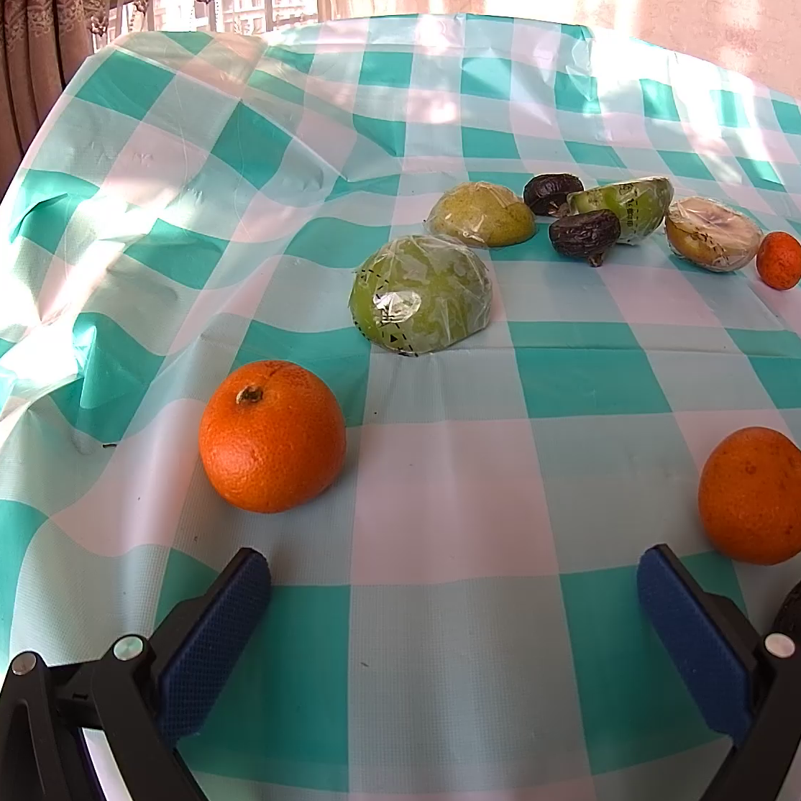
Operator: Which one is less deep in the scene, the plastic-wrapped green fruit at pixel [422, 293] or the small orange at pixel [781, 254]?
(A) the small orange
(B) the plastic-wrapped green fruit
Robot: B
Operator: The plastic-wrapped green fruit at pixel [422, 293] — how wide is it in reality?
(A) 5.6cm
(B) 8.9cm
(C) 22.8cm
(D) 14.3cm
Robot: A
